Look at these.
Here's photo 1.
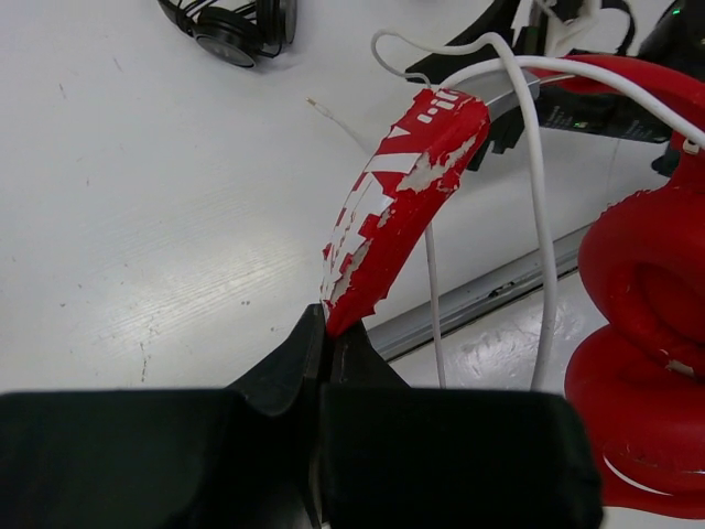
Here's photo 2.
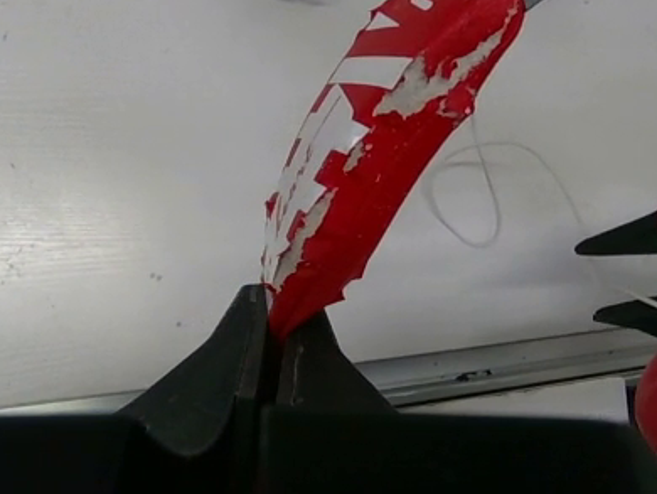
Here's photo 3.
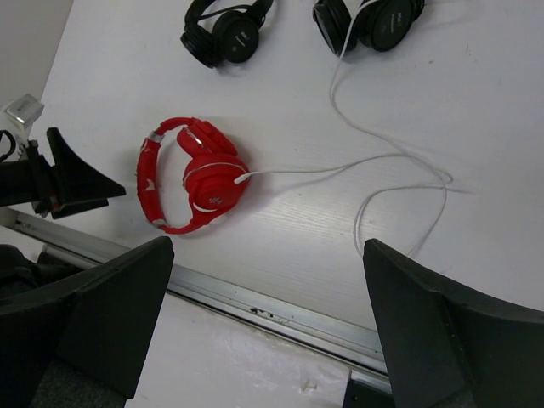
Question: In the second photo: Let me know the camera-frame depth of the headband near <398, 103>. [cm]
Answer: It's roughly 10.1 cm from the lens.

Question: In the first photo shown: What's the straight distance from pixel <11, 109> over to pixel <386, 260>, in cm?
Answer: roughly 53.0 cm

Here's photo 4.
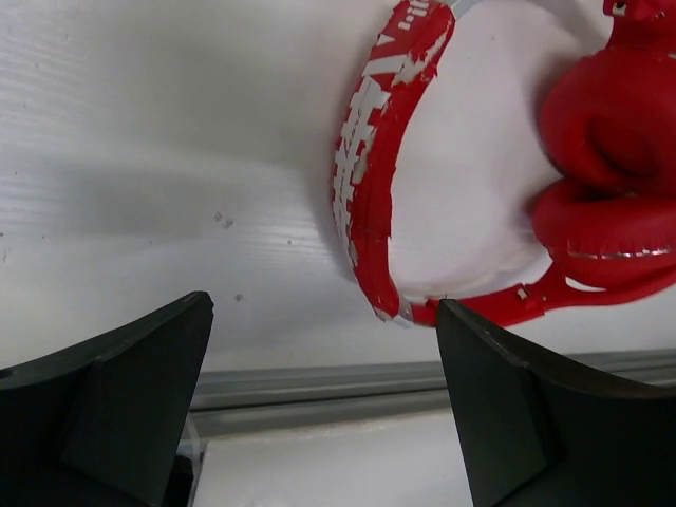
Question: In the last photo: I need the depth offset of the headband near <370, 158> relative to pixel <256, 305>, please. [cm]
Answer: Close to -5.3 cm.

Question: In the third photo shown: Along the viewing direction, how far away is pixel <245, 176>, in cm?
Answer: Looks like 42.3 cm.

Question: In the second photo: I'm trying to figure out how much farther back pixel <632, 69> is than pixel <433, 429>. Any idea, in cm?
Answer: Around 63.6 cm deeper.

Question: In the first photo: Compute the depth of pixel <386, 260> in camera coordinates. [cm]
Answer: Depth: 11.1 cm.

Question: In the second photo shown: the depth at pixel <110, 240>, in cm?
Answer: Looks like 49.4 cm.

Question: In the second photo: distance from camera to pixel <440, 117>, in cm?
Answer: It's 10.4 cm away.

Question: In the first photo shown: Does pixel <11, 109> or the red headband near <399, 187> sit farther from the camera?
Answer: Pixel <11, 109> is more distant.

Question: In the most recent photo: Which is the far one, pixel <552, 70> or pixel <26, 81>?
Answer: That's pixel <552, 70>.

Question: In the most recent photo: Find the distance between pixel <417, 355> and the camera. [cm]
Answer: That's 27.1 cm.

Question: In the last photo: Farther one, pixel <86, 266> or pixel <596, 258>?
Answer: It's pixel <596, 258>.

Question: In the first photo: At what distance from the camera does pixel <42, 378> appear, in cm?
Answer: I'd say 44.3 cm.

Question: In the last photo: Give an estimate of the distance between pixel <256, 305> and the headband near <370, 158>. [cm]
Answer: About 9.4 cm.

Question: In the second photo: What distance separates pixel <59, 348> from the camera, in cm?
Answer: Roughly 47.7 cm from the viewpoint.

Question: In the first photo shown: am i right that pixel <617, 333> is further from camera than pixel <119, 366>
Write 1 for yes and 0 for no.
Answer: 0

